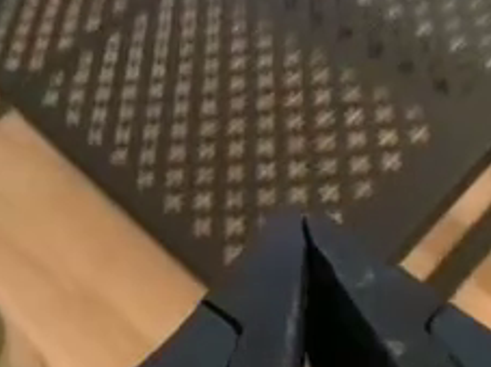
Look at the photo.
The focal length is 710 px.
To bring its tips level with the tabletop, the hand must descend two hundred fifty-two millimetres.
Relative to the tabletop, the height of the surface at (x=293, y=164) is one hundred thirty-seven millimetres.
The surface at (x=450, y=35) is one hundred thirty-six millimetres above the tabletop.
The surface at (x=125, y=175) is one hundred thirty-six millimetres above the tabletop.
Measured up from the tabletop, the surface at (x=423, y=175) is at one hundred thirty-seven millimetres.
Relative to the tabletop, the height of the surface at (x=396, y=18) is one hundred thirty-five millimetres.
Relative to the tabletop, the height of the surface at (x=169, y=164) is one hundred thirty-seven millimetres.
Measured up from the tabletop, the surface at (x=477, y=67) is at one hundred thirty-six millimetres.
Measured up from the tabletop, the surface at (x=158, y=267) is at zero millimetres.
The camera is three hundred fifty-one millimetres above the tabletop.
